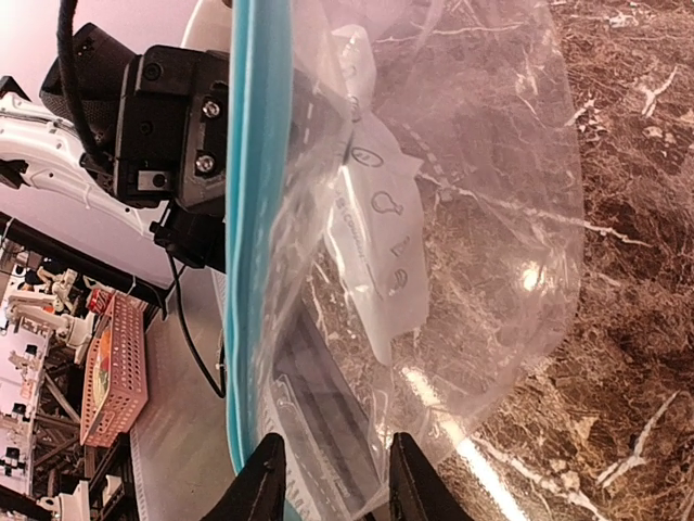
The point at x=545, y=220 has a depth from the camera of 0.250 metres.
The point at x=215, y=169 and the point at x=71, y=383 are 4.098 metres apart.
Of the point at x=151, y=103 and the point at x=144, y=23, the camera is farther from the point at x=144, y=23.
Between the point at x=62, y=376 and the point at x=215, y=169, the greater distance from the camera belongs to the point at x=62, y=376.
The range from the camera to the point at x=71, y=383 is 2.972 metres.
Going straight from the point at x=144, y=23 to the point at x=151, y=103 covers 0.502 metres.
